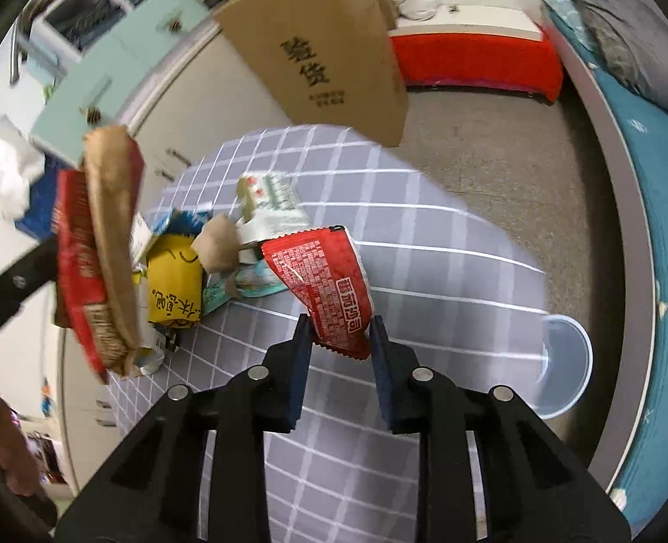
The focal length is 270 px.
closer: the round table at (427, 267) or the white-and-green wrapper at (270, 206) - The round table.
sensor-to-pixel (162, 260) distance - 9.0 in.
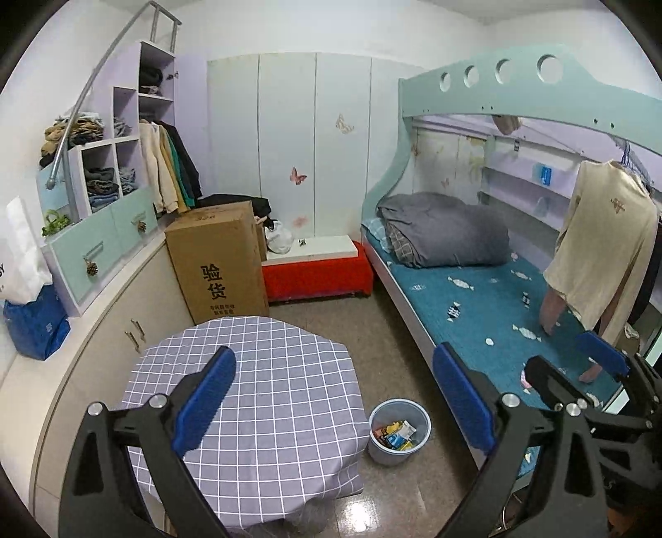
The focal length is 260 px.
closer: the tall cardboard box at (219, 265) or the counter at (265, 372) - The counter.
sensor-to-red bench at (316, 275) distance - 69.8 in.
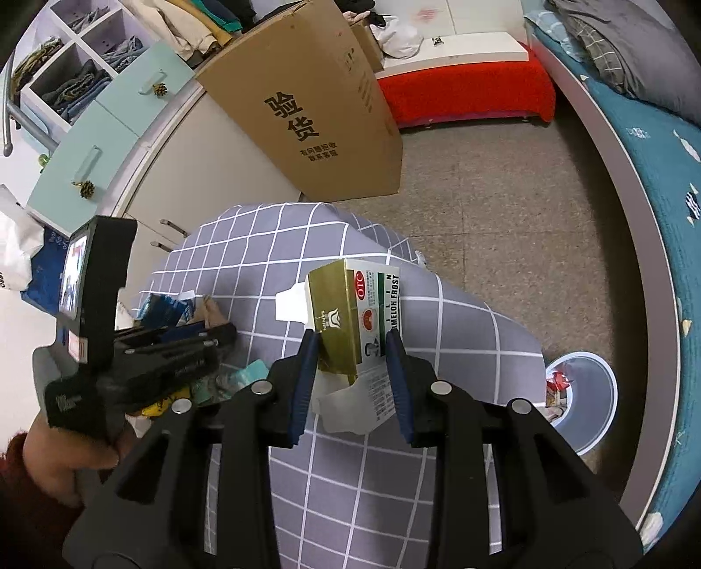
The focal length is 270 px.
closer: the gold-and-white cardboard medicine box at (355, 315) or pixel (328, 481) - The gold-and-white cardboard medicine box at (355, 315).
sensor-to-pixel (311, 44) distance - 20.9 in.
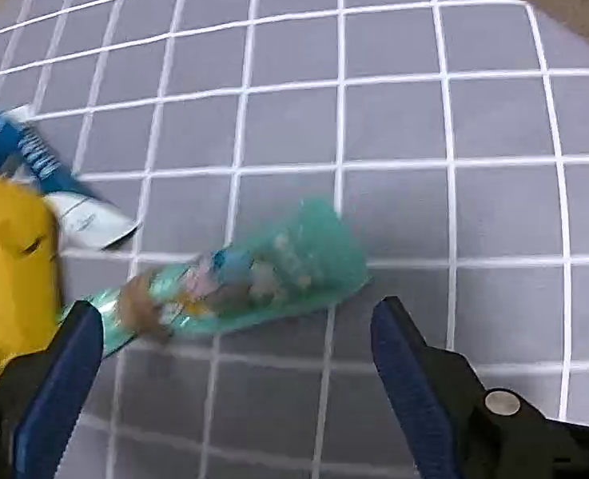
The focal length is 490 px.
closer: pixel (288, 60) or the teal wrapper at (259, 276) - The teal wrapper at (259, 276).
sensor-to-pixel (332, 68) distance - 7.0 in.
